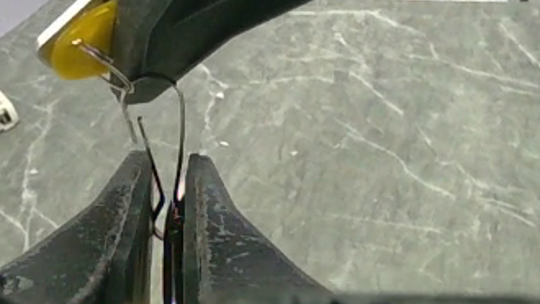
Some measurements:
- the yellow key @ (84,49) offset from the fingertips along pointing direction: 7 millimetres
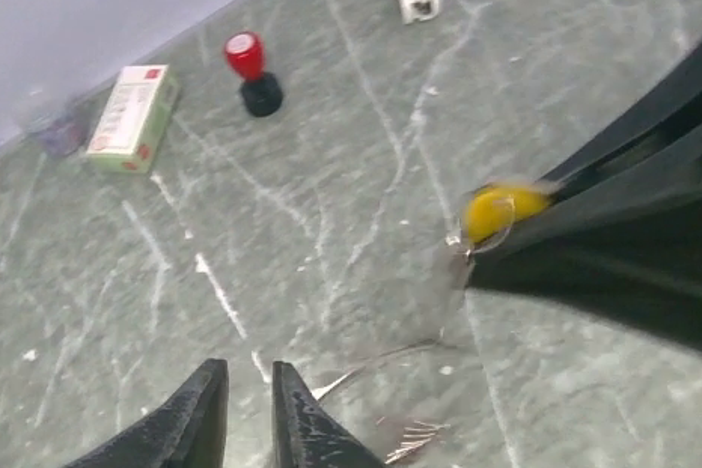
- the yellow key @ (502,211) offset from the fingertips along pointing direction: 42 millimetres
